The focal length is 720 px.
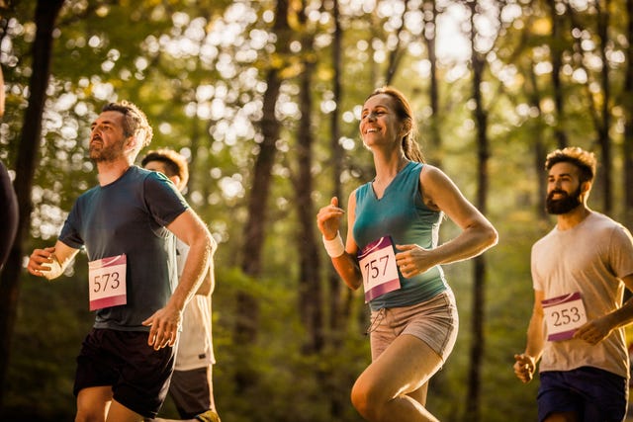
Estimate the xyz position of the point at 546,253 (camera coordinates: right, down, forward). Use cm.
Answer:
(148, 27, 464)

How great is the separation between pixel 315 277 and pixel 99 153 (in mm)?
11617

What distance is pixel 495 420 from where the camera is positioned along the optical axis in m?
14.4

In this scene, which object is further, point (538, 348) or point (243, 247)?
point (243, 247)

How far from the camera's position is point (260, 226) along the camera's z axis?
13.9 meters

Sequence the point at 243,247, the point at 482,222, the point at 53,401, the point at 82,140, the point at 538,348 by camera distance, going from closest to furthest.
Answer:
1. the point at 482,222
2. the point at 538,348
3. the point at 82,140
4. the point at 53,401
5. the point at 243,247

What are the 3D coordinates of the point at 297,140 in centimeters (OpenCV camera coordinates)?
(-42, -152, 1561)

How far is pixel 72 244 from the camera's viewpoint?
400cm

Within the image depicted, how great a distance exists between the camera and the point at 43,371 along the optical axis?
10.9 meters

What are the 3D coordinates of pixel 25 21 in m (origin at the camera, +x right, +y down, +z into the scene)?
(-3.27, -2.13, 8.12)

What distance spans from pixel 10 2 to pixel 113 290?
4839 millimetres

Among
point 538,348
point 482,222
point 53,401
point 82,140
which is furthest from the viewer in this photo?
point 53,401

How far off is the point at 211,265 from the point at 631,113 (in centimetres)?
1033

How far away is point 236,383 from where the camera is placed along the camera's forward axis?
12.8 metres

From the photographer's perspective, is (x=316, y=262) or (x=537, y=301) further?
(x=316, y=262)

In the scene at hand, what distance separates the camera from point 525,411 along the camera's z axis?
15.0 metres

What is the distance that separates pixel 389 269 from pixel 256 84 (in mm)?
11088

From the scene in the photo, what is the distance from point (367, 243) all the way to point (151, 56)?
12.2 meters

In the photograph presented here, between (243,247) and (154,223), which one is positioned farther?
(243,247)

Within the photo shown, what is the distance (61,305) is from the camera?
1115cm

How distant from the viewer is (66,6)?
10164 millimetres

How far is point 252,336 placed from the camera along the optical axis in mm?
13078

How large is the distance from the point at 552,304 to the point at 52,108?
6.53 m
